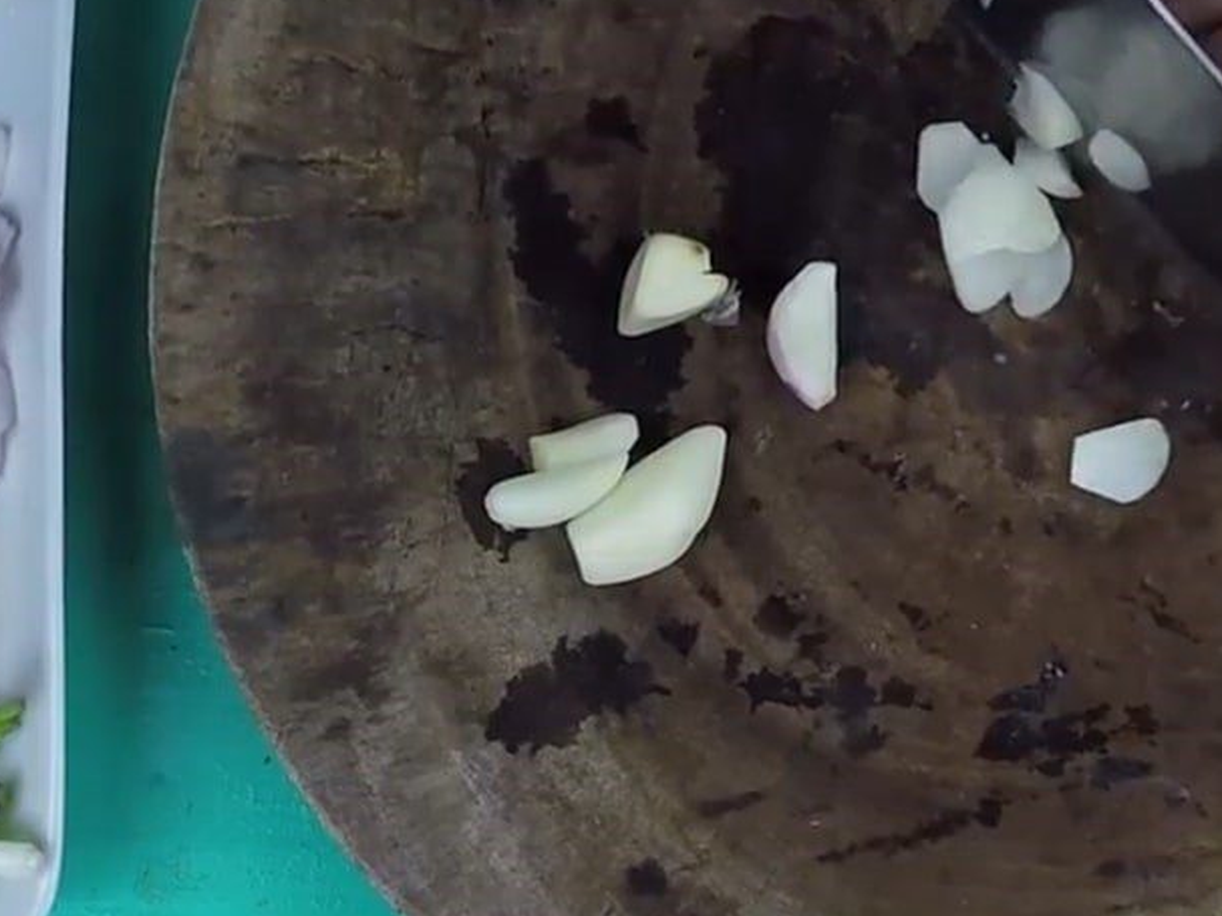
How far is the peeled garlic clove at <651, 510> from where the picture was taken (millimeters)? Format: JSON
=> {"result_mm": 447}
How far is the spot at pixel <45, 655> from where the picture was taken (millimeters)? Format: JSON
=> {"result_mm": 463}
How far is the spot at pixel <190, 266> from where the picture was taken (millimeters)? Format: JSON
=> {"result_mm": 425}
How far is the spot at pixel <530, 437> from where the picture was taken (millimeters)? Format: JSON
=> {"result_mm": 450}
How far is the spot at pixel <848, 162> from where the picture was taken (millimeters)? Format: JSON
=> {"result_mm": 461}
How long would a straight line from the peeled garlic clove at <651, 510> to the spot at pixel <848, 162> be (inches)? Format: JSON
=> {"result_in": 2.6}
